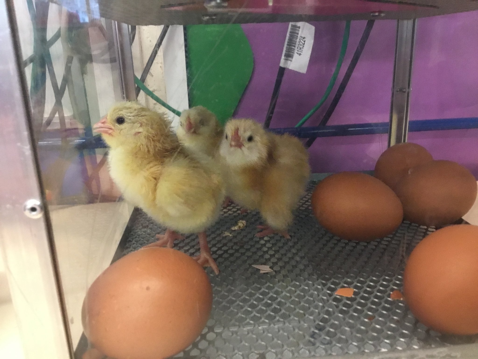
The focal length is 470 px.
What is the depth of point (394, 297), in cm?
23.8
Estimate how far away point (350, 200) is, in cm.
27.6
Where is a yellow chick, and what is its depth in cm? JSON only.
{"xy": [161, 175], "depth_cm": 25.1}
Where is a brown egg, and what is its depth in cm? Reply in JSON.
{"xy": [356, 206], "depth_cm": 27.4}
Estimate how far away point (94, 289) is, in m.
0.205
